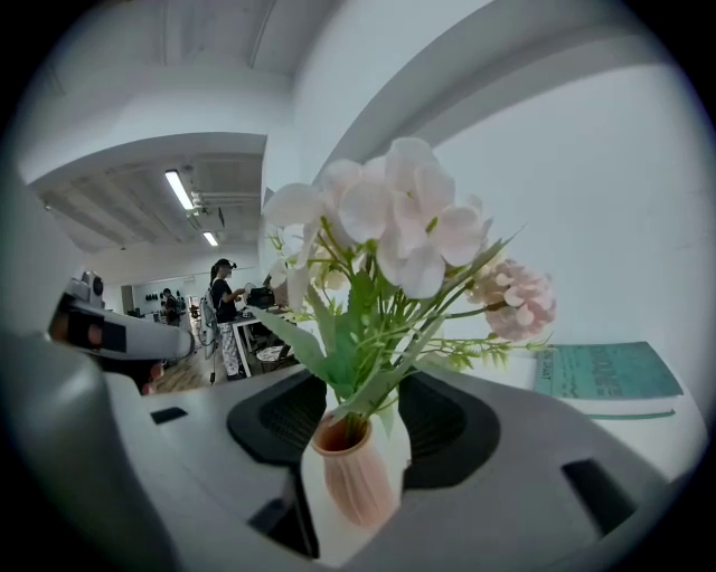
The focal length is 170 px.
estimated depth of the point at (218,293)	5.4 ft
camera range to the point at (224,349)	5.4 ft
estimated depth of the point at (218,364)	5.7 ft
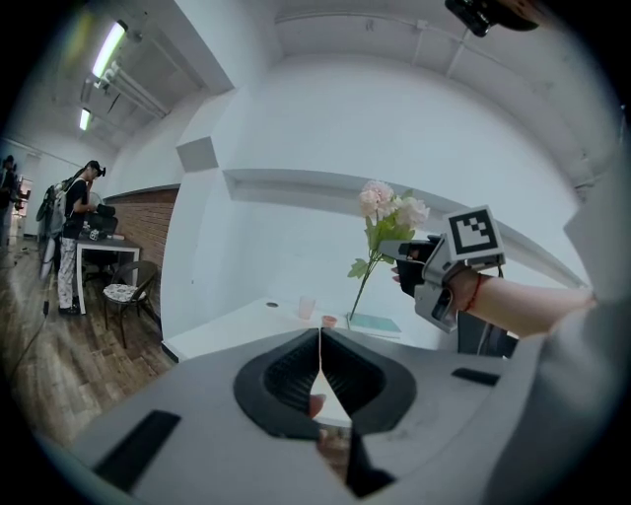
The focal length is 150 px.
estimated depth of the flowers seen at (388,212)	0.7 ft
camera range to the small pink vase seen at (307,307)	2.2 ft
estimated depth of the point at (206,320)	2.8 ft
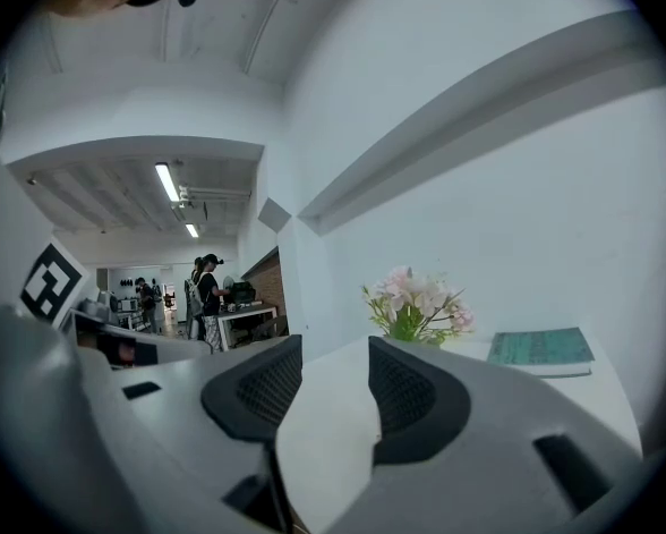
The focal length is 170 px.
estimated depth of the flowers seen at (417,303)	0.7 ft
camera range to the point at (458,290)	1.6 ft
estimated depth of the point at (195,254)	15.5 ft
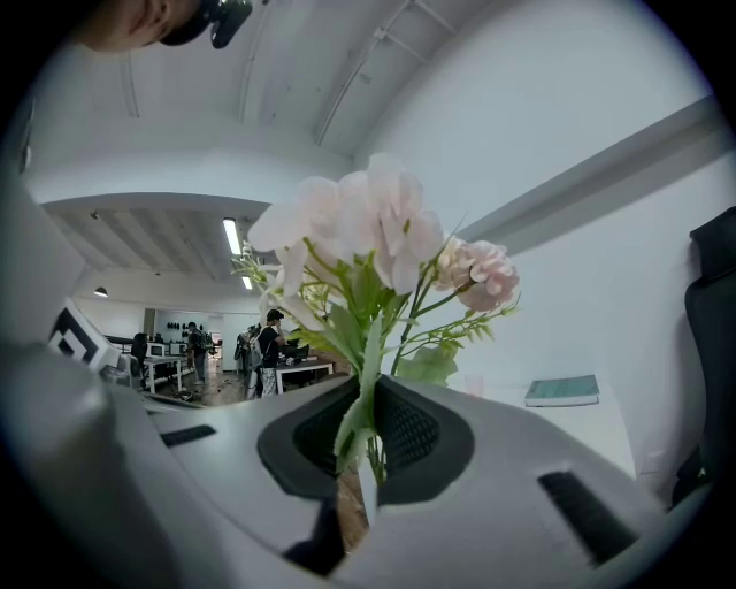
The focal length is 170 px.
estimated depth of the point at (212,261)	13.0 ft
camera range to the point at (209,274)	15.2 ft
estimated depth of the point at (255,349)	6.3 ft
